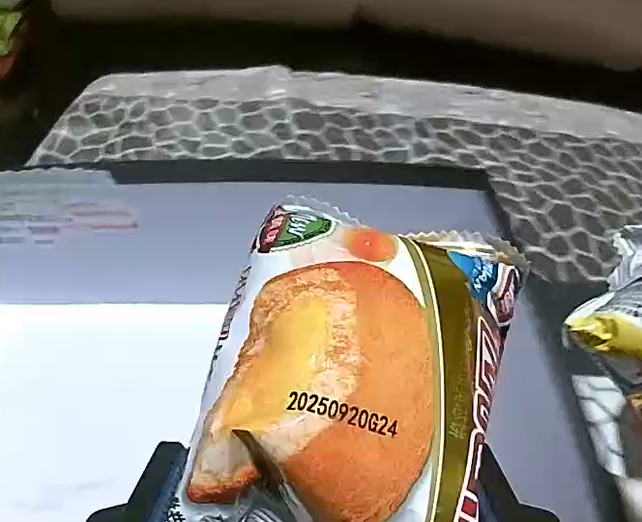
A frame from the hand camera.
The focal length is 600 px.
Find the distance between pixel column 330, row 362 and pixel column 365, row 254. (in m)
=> 0.028 metres
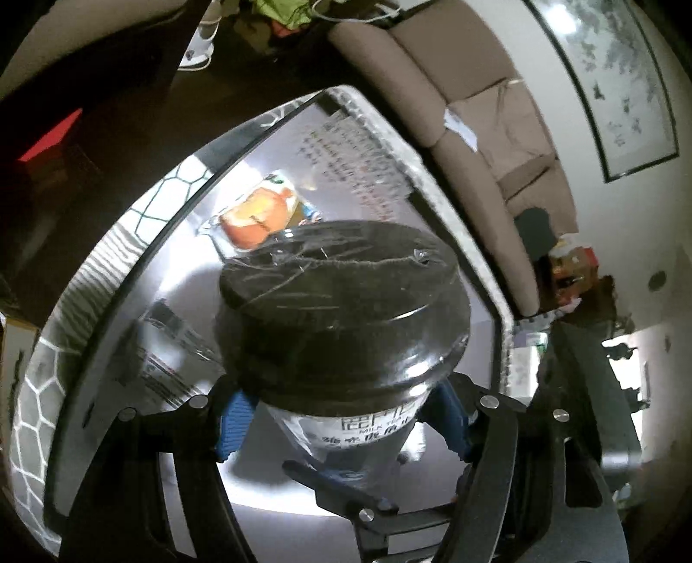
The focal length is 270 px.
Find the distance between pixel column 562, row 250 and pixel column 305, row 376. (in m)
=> 2.524 metres
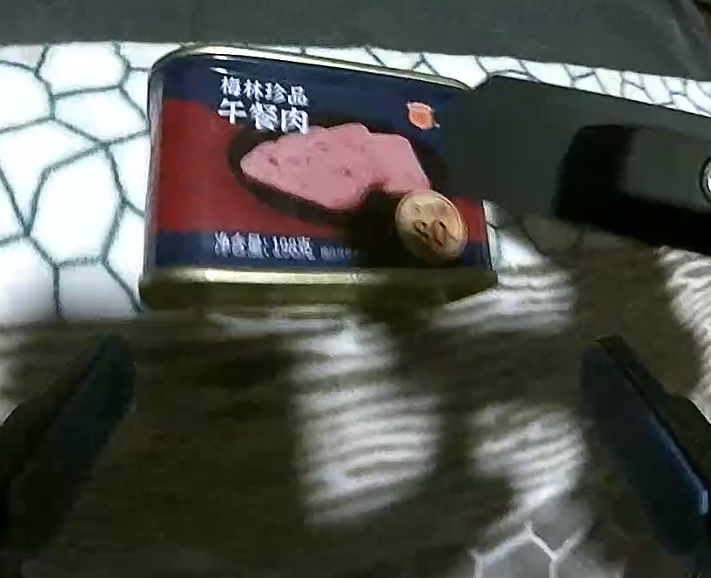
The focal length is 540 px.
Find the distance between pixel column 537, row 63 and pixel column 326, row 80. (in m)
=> 0.148 metres
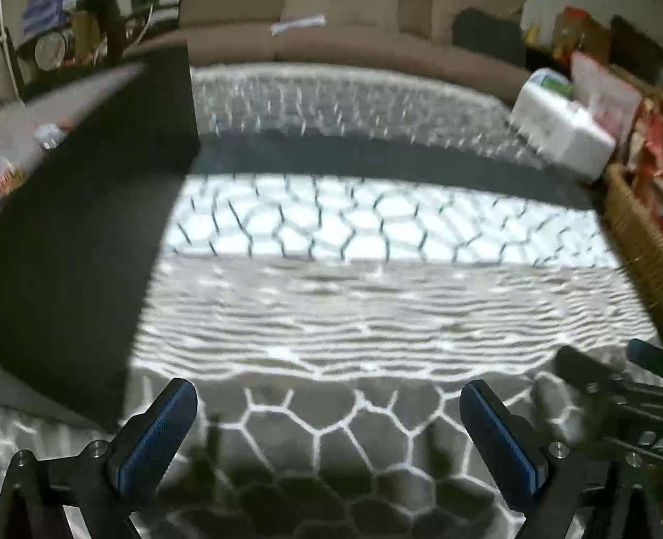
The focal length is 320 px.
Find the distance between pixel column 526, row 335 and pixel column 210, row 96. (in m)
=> 0.488 metres
